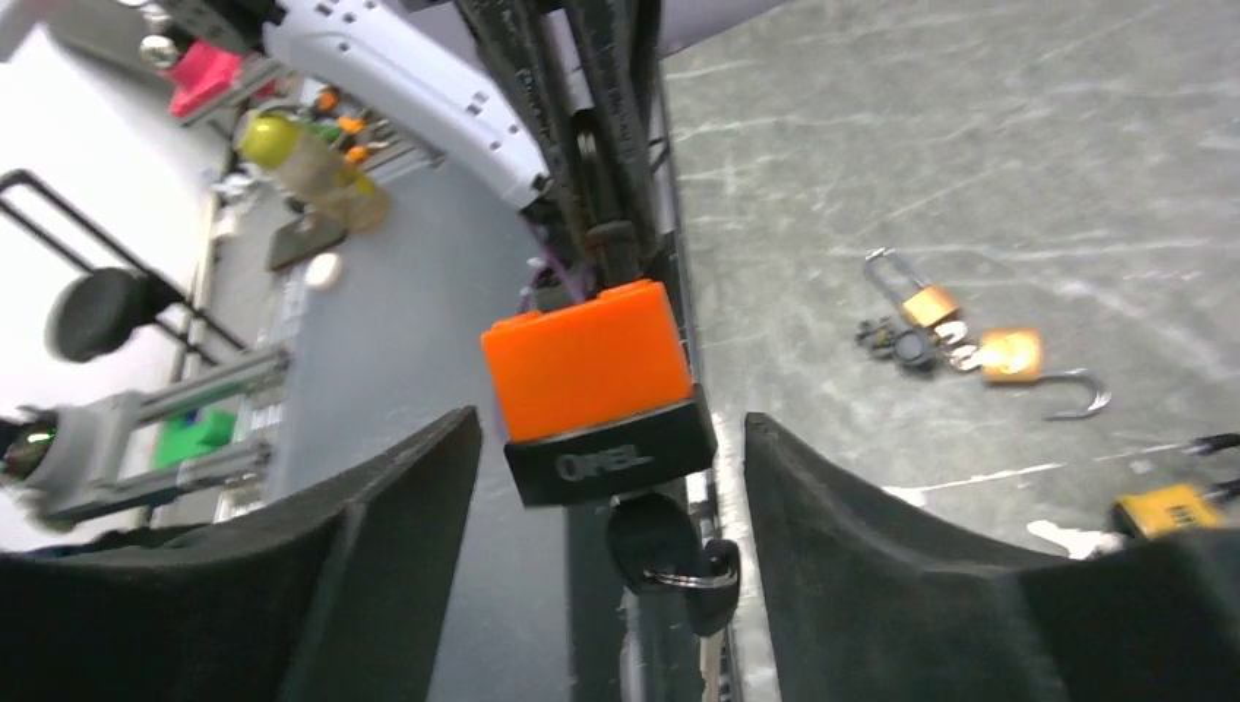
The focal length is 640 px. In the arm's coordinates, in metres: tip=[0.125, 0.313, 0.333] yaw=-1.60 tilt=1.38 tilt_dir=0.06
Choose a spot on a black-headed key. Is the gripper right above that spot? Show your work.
Black-headed key: at (652, 534)
Going straight down, the gripper lands at: (607, 427)
Error right in the picture ≈ 0.004 m
Error up in the picture ≈ -0.022 m
Picture right, in the arm's axes = (cos(yaw), sin(yaw)) = (cos(-1.60), sin(-1.60)) = (-0.029, -1.000)
Picture up, in the arm's axes = (-sin(yaw), cos(yaw)) = (1.000, -0.029)
Move = error right × picture right + error up × picture up = 0.004 × (-0.029, -1.000) + (-0.022) × (1.000, -0.029) = (-0.022, -0.003) m
Target = tip + move = (0.125, 0.313) + (-0.022, -0.003) = (0.103, 0.310) m
Distance to move = √((-0.022)² + (-0.003)²) = 0.022 m
Lined up (within 0.02 m)? 0.022 ≥ 0.02, so no
